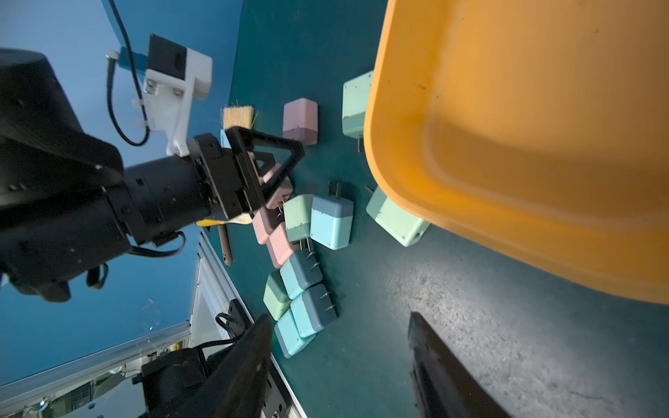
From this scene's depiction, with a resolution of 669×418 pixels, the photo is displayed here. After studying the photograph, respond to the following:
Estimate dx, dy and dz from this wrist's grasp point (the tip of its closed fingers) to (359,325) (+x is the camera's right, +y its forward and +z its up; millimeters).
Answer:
(21, 148, -71)

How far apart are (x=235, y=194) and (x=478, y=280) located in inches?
7.58

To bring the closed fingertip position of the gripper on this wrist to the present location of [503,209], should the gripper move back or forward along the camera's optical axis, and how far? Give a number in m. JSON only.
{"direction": "forward", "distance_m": 0.054}

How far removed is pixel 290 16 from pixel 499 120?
291mm

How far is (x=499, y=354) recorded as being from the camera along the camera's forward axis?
160 mm

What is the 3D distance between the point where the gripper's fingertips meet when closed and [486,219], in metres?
0.089

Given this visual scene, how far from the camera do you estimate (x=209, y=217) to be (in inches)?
8.03

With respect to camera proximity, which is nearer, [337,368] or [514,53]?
[514,53]

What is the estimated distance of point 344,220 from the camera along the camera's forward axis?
234mm

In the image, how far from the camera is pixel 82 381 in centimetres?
52.8

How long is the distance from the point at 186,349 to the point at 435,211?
0.389 meters

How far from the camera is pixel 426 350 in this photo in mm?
81

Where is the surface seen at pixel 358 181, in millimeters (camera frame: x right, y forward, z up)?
(25, 240, 17)

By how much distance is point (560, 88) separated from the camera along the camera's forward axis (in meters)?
0.135

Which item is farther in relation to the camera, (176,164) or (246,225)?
(246,225)

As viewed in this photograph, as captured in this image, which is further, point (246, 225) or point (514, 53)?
point (246, 225)

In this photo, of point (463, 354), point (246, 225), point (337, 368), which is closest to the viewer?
point (463, 354)

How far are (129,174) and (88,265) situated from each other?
6.4 cm

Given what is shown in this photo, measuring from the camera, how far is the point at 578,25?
0.129 m

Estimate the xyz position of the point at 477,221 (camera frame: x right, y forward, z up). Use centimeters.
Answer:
(7.3, 11.9, -1.0)

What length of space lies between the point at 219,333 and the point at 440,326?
0.487m

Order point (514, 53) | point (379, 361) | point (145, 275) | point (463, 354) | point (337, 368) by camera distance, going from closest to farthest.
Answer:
point (514, 53), point (463, 354), point (379, 361), point (337, 368), point (145, 275)

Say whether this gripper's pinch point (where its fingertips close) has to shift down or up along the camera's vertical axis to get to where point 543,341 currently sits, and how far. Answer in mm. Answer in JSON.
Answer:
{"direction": "down", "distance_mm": 31}

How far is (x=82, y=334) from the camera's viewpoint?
0.525 meters

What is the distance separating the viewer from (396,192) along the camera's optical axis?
13.9 cm

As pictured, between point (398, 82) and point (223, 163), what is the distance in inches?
5.51

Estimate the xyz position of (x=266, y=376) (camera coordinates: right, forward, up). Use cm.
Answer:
(-2.8, 9.6, -6.8)
